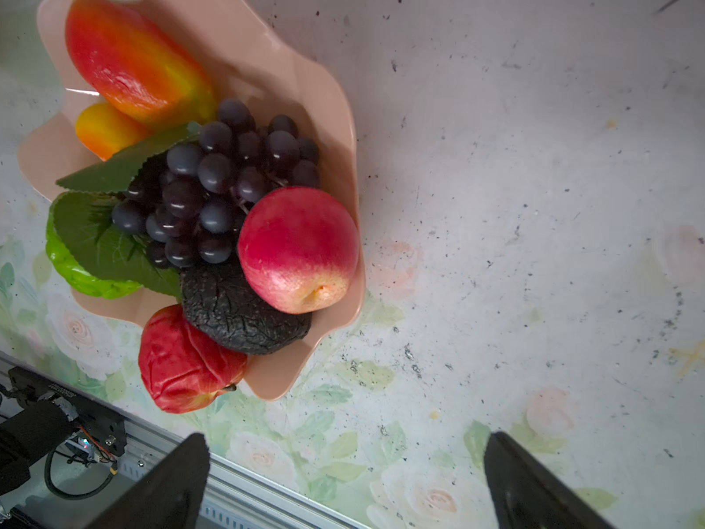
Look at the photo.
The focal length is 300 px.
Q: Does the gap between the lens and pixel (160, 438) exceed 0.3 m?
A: yes
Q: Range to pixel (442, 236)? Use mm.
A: It's roughly 211 mm from the lens.
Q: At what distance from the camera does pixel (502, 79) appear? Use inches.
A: Somewhere near 7.1 in.
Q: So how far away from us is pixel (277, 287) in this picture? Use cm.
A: Roughly 13.1 cm from the viewpoint.
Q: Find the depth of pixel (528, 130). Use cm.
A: Approximately 18.3 cm.
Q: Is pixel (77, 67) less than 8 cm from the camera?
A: no
